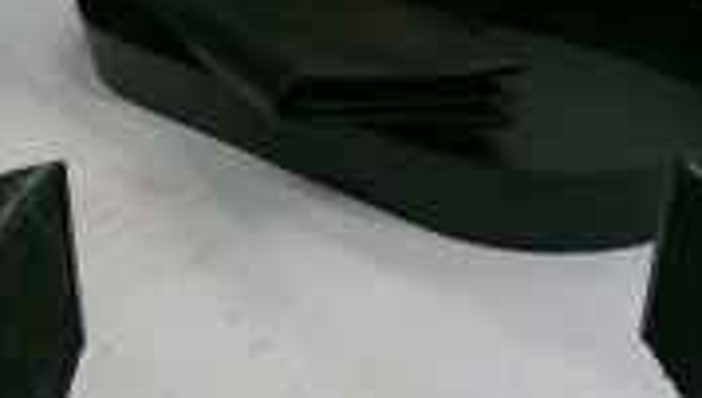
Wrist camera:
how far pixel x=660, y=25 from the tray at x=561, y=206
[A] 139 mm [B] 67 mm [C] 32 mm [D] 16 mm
A
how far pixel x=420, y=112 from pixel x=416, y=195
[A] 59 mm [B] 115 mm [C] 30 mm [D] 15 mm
C
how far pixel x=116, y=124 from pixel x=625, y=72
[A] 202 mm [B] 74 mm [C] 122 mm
A
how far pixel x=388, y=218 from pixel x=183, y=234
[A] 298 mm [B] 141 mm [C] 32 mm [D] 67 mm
D
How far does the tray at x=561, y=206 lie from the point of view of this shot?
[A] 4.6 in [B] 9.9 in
B
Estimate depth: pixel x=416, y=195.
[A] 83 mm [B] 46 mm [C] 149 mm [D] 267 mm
D
